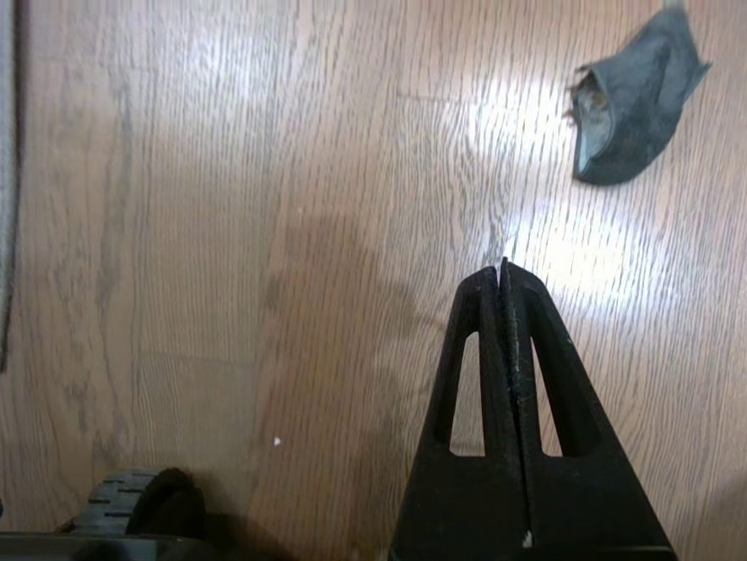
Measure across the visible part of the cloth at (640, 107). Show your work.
Real size ~ 10.2 cm
Endpoints: (605, 57), (667, 145)
Size in the image = sqrt((667 - 605)**2 + (145 - 57)**2) = 108 px
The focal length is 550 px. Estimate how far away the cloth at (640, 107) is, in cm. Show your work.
Distance = focal length * real size / size in the image = 550 * 10.2 / 108 = 51.9 cm
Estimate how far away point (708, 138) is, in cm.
56.7
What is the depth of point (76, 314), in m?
0.594
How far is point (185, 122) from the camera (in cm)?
57.3
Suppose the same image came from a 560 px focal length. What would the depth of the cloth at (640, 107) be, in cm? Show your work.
Distance = focal length * real size / size in the image = 560 * 10.2 / 108 = 52.9 cm
